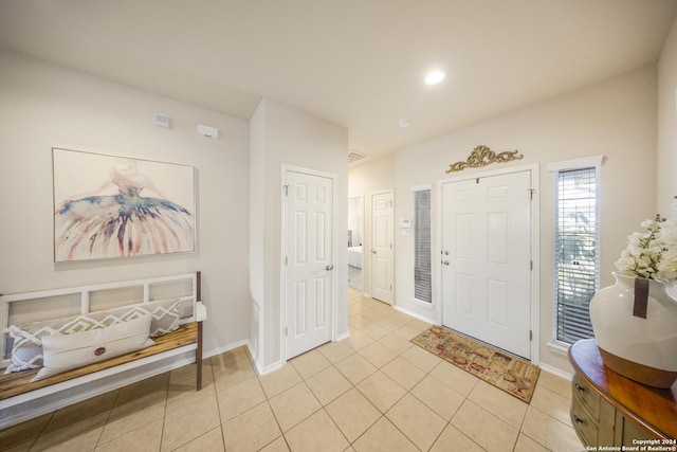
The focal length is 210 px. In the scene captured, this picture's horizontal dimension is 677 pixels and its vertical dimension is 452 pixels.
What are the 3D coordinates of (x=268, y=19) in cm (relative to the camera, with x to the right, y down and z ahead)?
(-45, -131, 132)

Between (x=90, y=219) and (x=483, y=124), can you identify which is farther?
(x=483, y=124)

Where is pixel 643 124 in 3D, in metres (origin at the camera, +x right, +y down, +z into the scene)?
(2.46, -0.82, 1.68)

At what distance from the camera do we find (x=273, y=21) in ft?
4.39

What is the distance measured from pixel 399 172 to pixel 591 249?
7.73 feet

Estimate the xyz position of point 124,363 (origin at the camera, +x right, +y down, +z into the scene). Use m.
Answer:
(-1.61, 1.04, 1.57)

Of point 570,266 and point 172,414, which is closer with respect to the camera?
point 172,414

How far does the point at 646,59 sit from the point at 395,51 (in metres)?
1.97

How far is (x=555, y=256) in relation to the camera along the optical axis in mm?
2066

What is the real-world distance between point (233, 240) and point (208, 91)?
1534mm

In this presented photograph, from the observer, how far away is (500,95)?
206cm

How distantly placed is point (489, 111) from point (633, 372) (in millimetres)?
2434

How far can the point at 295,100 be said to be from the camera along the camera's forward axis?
2.13 metres

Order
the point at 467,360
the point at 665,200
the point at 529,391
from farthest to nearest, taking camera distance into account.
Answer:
the point at 467,360, the point at 529,391, the point at 665,200

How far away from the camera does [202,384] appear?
1920 mm

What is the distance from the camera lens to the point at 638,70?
1.70 m

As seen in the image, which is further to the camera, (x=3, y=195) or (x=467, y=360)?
(x=467, y=360)

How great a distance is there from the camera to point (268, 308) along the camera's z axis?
6.95 feet

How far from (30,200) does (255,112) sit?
1.95 metres

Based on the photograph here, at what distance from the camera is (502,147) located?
7.86 ft

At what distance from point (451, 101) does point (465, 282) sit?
216 cm

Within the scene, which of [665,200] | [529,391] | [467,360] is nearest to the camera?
[665,200]

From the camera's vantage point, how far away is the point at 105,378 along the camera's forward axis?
6.10ft
